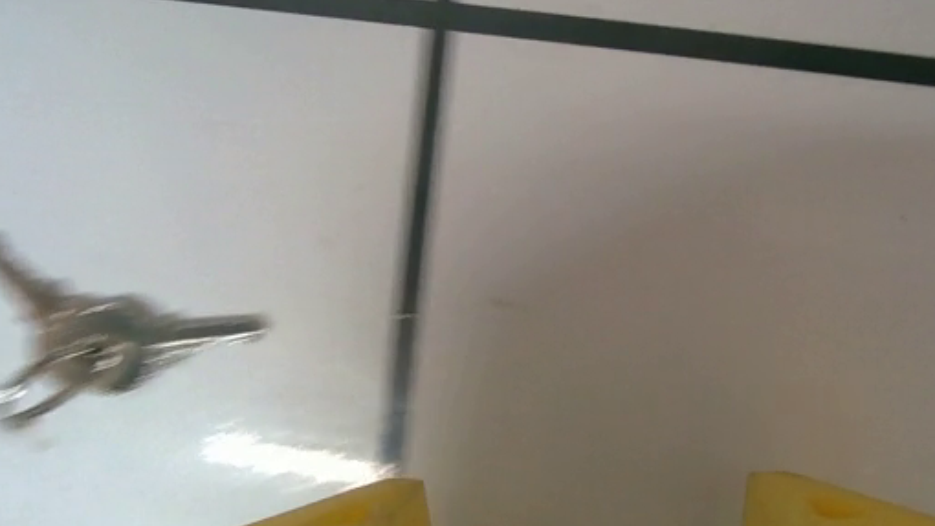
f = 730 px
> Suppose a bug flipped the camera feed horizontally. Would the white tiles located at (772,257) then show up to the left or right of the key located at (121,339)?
left
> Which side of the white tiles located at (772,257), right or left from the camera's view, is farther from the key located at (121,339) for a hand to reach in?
right
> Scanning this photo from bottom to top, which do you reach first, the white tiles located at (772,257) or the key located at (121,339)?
the key
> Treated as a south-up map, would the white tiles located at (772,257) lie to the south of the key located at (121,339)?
yes
